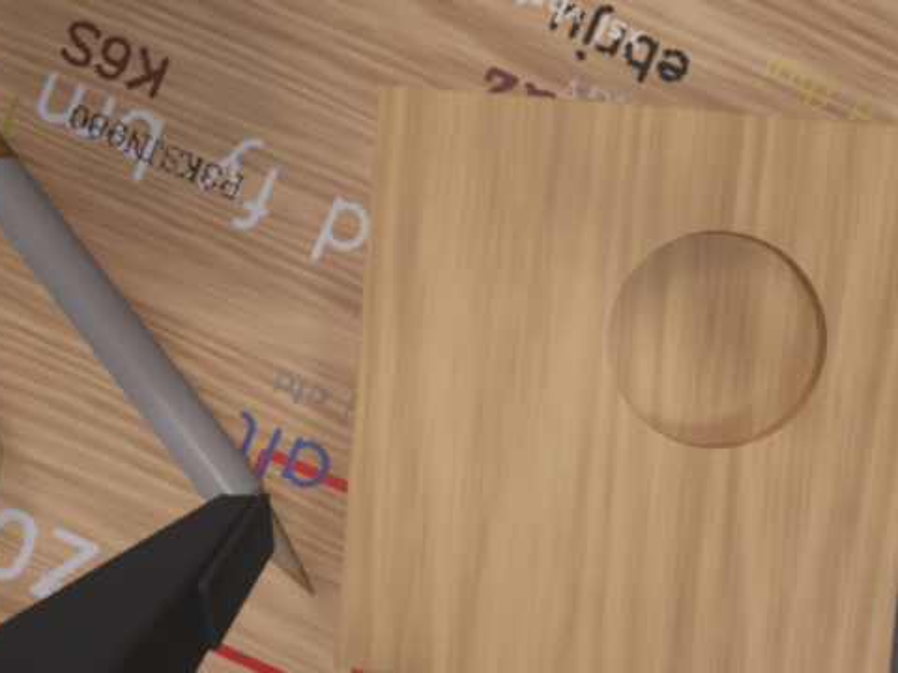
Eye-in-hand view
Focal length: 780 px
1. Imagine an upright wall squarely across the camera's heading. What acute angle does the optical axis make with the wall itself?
Approx. 7°.
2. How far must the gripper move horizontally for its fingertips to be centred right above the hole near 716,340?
Approx. 3.8 centimetres.
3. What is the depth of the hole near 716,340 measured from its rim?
Approx. 0.5 centimetres.
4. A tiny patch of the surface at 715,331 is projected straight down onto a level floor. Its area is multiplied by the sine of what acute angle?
Approx. 90°.
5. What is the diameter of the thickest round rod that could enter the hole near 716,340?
Approx. 4.1 centimetres.
